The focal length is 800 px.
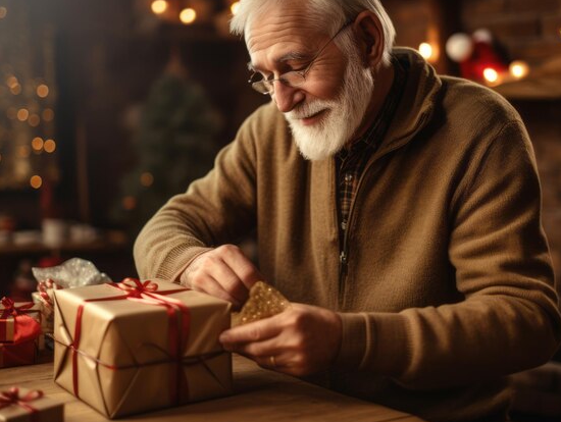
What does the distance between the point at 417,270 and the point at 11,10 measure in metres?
3.85

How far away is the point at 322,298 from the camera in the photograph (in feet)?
5.87

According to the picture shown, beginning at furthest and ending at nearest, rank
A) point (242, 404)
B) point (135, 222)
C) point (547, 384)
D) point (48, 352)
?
point (135, 222), point (547, 384), point (48, 352), point (242, 404)

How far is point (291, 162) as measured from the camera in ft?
6.20

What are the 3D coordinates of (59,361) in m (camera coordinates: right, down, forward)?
(-0.37, 0.25, 1.34)

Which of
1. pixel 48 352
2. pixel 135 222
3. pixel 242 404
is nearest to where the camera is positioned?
pixel 242 404

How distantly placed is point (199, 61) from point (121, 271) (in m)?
1.54

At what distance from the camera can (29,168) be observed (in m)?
4.78

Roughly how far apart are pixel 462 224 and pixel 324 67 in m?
0.43

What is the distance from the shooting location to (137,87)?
5.09 m

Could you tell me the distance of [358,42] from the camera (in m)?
1.70

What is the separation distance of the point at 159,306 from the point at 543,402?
216 centimetres

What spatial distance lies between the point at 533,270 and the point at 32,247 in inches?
137

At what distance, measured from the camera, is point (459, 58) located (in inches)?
135

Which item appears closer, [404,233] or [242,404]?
[242,404]

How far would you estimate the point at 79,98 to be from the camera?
4.94m

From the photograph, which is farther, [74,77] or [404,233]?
[74,77]

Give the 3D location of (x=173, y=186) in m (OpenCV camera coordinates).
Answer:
(-0.61, -0.14, 4.59)

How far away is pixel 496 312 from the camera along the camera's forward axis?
136 centimetres

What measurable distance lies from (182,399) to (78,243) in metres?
3.42

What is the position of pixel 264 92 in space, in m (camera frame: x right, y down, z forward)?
(-0.04, -0.27, 1.79)

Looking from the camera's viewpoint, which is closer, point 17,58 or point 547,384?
point 547,384

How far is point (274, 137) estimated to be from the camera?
1962 mm
